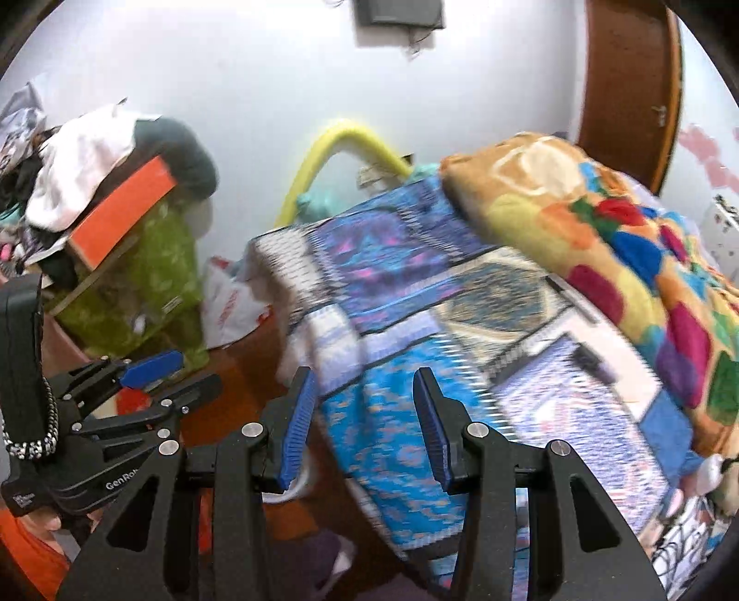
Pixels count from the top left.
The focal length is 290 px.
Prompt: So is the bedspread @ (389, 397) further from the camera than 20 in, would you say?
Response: no

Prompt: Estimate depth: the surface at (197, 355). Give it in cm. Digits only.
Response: 89.1

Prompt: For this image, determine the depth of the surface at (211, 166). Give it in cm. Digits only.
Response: 75.0

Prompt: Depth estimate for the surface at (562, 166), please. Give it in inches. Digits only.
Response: 20.5

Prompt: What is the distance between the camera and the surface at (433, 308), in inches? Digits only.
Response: 16.2

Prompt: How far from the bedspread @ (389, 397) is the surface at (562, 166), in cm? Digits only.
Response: 68.8

